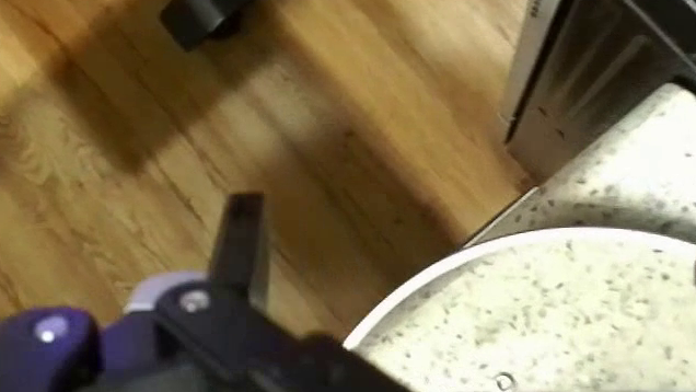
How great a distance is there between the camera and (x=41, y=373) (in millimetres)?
99

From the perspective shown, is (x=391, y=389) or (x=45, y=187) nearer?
(x=391, y=389)

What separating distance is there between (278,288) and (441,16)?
48.0 cm

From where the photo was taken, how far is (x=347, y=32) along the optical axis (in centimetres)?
122.6

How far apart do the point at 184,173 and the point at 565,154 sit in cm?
66.9

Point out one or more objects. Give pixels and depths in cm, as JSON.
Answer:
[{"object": "lid", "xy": [568, 319], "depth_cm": 34.9}]

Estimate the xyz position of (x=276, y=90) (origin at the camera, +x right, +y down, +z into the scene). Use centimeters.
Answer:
(-11.2, -16.5, 123.8)

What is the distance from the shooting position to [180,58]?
1266 millimetres

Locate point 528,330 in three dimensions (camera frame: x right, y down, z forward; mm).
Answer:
(78, 58, 352)

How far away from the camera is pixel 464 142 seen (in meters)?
1.190

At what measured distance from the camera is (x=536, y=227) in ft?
1.165

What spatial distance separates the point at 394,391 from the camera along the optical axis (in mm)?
91

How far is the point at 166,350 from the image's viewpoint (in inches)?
4.43

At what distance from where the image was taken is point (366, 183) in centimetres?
121.0

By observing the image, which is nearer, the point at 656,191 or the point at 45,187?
the point at 656,191

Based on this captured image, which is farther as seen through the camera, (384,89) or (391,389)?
(384,89)

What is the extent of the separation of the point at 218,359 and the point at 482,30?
1146 mm

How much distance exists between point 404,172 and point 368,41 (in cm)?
21.0
